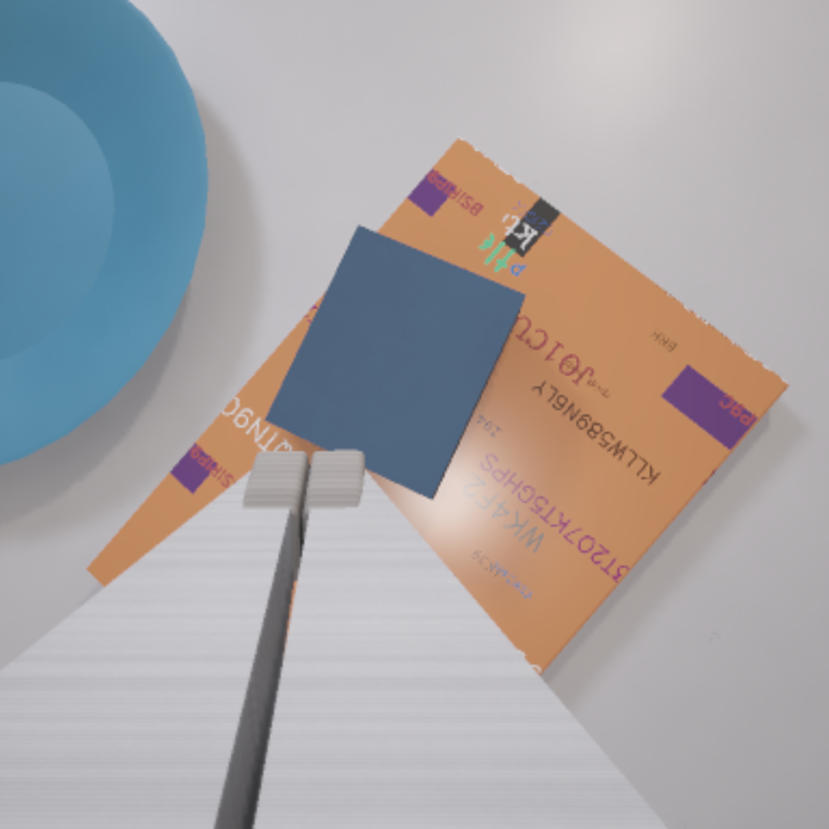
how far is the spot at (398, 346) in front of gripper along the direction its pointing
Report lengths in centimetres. 10.2 centimeters
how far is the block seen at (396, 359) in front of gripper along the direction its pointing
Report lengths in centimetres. 10.0 centimeters
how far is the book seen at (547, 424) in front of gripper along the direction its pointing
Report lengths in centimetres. 11.4 centimeters
